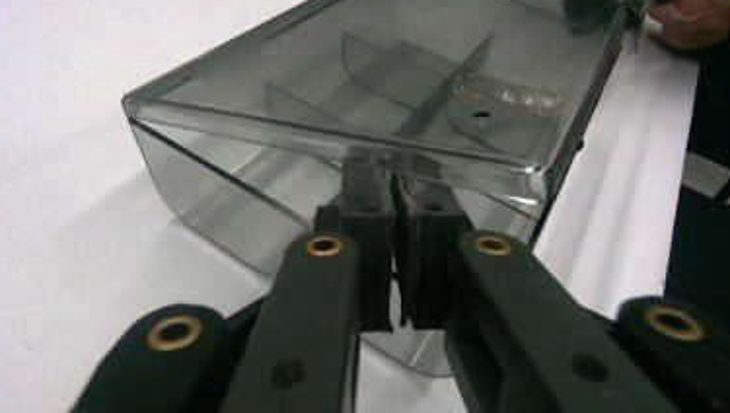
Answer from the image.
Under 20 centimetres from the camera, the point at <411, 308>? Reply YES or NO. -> YES
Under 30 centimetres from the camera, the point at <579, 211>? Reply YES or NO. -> YES
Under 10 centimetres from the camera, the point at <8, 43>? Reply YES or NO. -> NO
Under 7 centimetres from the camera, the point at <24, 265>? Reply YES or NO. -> NO
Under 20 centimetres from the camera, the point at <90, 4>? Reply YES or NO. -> NO
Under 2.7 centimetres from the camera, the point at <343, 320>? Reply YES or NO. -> NO
